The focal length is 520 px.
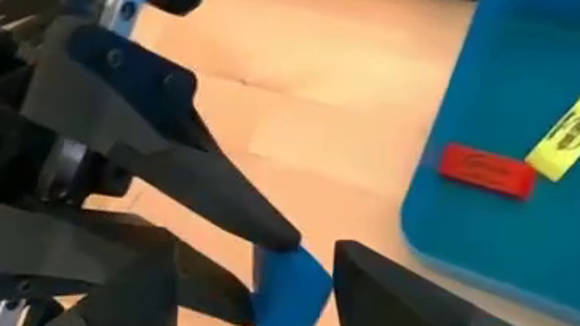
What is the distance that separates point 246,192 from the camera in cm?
12.7

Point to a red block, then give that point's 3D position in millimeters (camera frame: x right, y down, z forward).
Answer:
[486, 170], at (113, 4, 322)

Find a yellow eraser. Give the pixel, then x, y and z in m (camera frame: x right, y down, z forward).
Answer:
(571, 138), at (0.159, -0.014, 0.322)

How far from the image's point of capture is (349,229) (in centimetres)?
32.7

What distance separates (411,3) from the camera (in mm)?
374

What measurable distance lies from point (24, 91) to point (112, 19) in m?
0.034

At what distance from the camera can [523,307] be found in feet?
0.967

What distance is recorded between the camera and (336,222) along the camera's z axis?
32.9 centimetres

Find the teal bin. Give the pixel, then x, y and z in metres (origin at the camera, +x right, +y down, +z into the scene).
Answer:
(473, 243), at (0.104, 0.046, 0.314)

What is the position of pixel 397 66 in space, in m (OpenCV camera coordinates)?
(0.070, -0.064, 0.360)

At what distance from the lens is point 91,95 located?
133 mm

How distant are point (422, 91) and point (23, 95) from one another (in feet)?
0.859

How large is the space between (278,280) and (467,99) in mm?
257

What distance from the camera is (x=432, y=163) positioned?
1.061 ft

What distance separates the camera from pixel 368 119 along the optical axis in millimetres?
351

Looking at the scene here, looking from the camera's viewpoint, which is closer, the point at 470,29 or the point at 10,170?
the point at 10,170

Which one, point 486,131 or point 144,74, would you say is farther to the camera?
point 486,131

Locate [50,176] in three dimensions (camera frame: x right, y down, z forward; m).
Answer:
(-0.076, 0.004, 0.155)

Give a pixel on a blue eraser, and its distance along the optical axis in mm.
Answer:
(290, 302), 116 mm

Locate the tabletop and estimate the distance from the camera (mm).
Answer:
(347, 123), 352 mm

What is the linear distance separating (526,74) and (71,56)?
0.295 metres

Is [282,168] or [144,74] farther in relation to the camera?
[282,168]
